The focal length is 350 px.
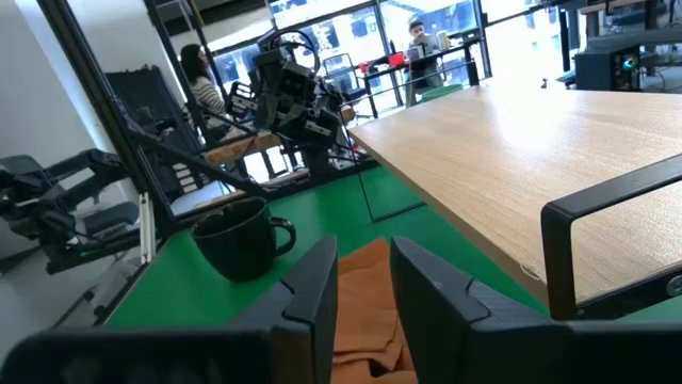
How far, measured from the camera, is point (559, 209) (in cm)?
10.0

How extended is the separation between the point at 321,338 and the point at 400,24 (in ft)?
12.591

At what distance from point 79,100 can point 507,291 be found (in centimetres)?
392.3

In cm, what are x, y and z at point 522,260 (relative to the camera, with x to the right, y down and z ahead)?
(7.1, 2.7, 13.4)

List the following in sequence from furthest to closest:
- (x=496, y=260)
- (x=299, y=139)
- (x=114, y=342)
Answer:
(x=299, y=139) > (x=496, y=260) > (x=114, y=342)

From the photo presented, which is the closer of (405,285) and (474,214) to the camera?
(405,285)

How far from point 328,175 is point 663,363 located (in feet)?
2.394

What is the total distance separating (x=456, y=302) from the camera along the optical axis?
0.067 meters

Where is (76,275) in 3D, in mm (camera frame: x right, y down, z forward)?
(-2237, 702, 2901)

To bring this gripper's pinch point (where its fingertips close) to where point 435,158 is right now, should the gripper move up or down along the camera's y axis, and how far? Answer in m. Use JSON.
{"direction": "up", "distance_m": 0.045}

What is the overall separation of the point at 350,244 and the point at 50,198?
65.3 centimetres

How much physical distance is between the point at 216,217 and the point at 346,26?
347.9cm

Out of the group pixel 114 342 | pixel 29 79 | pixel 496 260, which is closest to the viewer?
pixel 114 342

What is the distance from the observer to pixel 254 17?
13.038 ft

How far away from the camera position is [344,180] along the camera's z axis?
2.419 ft

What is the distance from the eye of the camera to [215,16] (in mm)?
3924

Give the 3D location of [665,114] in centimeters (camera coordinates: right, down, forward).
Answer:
(20.3, -4.9, 21.4)

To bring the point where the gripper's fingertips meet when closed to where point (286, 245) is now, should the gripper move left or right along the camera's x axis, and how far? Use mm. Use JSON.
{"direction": "left", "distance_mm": 88}

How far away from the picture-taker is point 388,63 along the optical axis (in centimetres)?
343.1

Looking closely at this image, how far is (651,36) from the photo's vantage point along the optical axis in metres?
2.153

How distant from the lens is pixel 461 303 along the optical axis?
0.066 m

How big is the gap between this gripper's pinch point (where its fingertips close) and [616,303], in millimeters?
81

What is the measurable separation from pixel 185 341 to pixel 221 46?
4531mm

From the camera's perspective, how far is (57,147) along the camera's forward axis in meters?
3.036

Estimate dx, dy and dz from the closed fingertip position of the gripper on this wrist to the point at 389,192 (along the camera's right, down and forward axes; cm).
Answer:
(7.5, -1.9, 50.4)

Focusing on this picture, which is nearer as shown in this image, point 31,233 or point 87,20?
point 31,233

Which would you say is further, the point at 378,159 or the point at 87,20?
the point at 87,20
